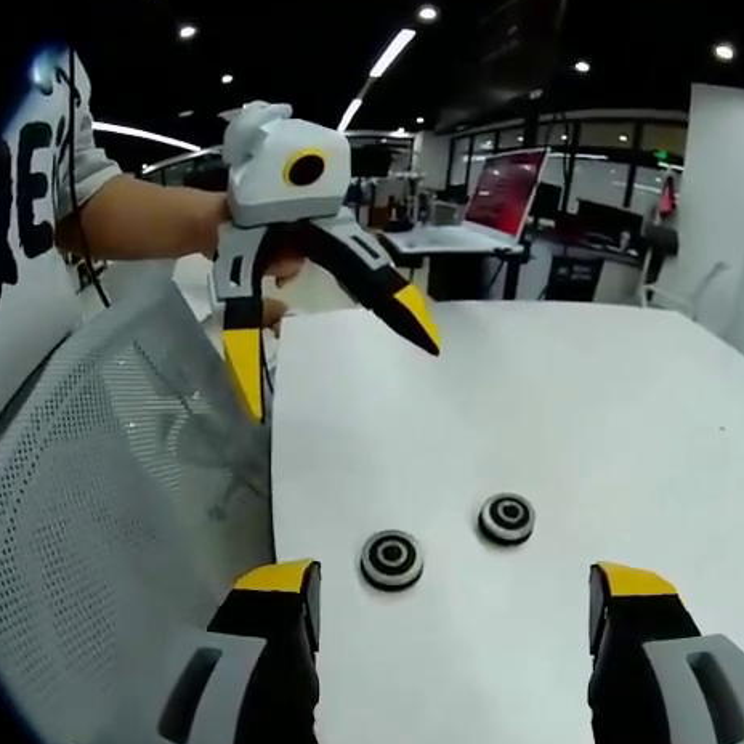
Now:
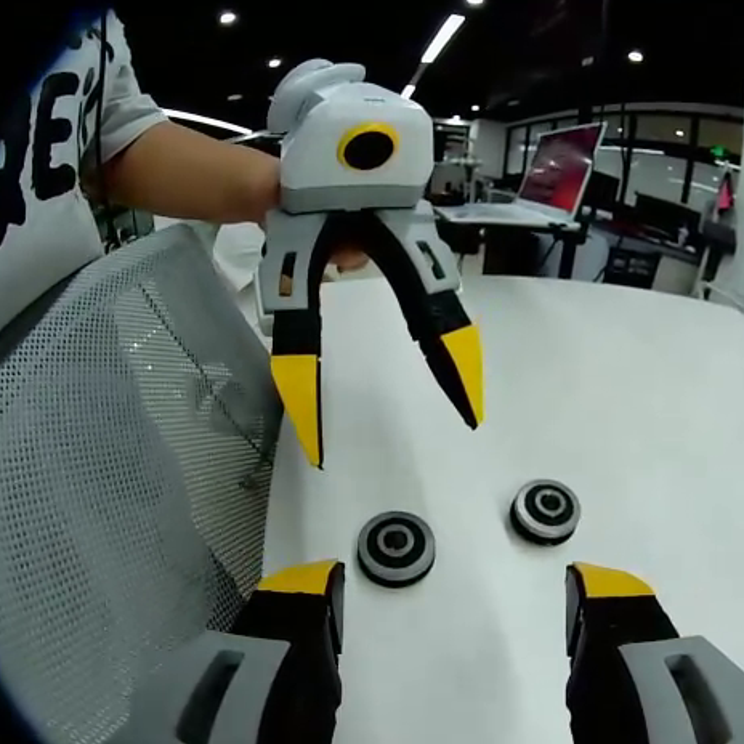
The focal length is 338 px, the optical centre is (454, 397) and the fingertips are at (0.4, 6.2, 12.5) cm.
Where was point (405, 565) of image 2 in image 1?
[400, 572]
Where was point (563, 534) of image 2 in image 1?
[523, 536]
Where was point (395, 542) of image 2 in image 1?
[392, 555]
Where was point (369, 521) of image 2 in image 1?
[369, 539]
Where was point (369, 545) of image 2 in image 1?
[371, 558]
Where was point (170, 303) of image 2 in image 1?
[157, 353]
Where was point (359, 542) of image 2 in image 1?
[362, 556]
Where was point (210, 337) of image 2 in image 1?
[194, 380]
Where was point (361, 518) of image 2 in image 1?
[361, 537]
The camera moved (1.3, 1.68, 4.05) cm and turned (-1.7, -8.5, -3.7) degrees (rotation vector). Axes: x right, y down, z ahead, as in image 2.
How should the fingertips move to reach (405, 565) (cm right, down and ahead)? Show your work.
In image 1: (400, 572)
Lens distortion: too large to triangulate
Depth by eye ≈ 15.6 cm
Right of the camera ≈ -2.5 cm
Down from the camera ≈ 8.6 cm
Offset = (right, down, depth) - fingertips = (-2.5, 8.6, 15.6) - (0.4, 6.2, 12.5) = (-2.9, 2.4, 3.1) cm
Between the fingers? no
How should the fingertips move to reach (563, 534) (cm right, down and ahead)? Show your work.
In image 1: (523, 536)
Lens distortion: too large to triangulate
Depth by eye ≈ 17.7 cm
Right of the camera ≈ 6.3 cm
Down from the camera ≈ 8.0 cm
Offset = (right, down, depth) - fingertips = (6.3, 8.0, 17.7) - (0.4, 6.2, 12.5) = (5.9, 1.8, 5.2) cm
Between the fingers? no
